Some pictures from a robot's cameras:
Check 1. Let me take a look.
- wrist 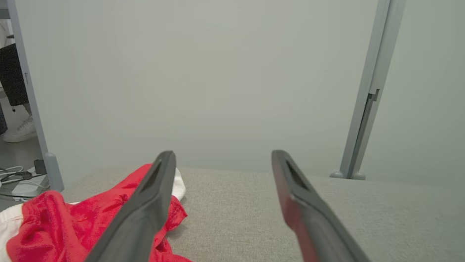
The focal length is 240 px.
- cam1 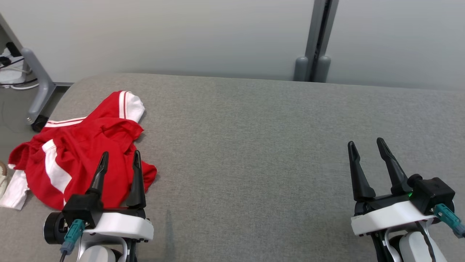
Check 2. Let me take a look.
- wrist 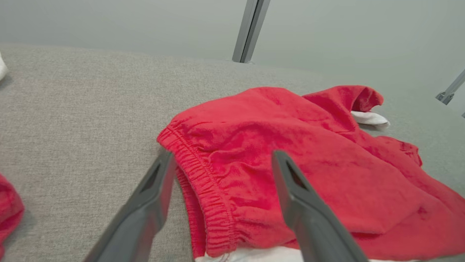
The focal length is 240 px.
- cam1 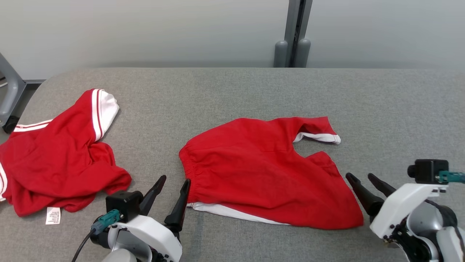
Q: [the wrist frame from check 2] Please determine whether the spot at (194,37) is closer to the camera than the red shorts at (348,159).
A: no
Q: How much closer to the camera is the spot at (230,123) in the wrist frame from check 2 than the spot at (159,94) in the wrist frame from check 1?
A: 19.4 inches
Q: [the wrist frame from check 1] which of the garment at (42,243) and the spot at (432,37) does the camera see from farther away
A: the spot at (432,37)
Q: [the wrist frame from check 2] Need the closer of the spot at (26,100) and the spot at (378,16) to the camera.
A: the spot at (26,100)
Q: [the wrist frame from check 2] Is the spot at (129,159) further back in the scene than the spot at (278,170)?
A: yes
